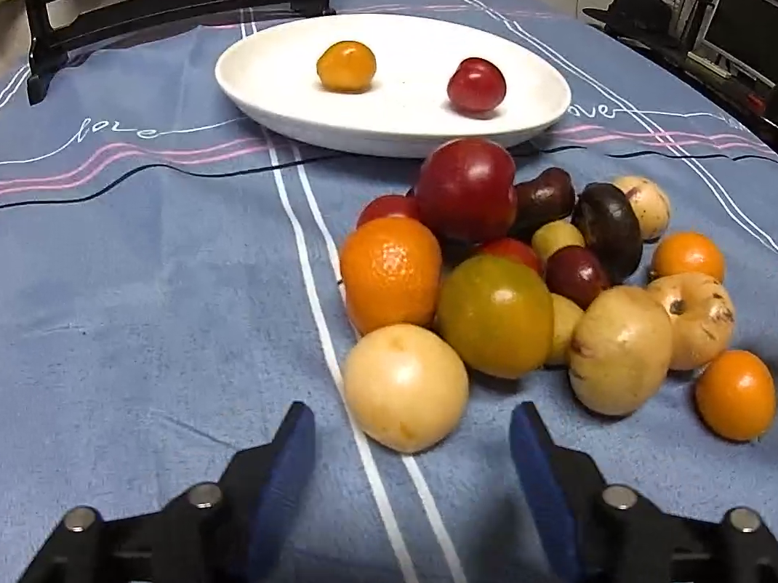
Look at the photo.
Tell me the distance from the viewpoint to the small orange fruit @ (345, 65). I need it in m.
around 0.276 metres
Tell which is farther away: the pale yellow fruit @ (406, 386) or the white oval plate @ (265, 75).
the white oval plate
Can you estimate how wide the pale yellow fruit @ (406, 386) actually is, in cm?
around 3.9 centimetres
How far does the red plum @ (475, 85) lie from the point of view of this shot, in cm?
around 26.5 centimetres
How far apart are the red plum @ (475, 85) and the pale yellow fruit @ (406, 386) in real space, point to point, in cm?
around 21.9 centimetres
